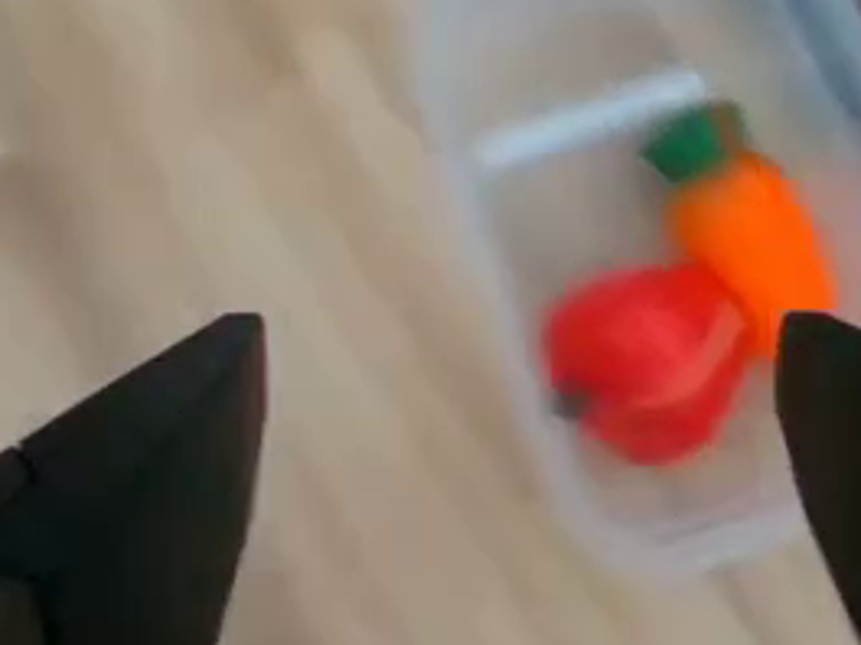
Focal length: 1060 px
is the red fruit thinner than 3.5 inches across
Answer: yes
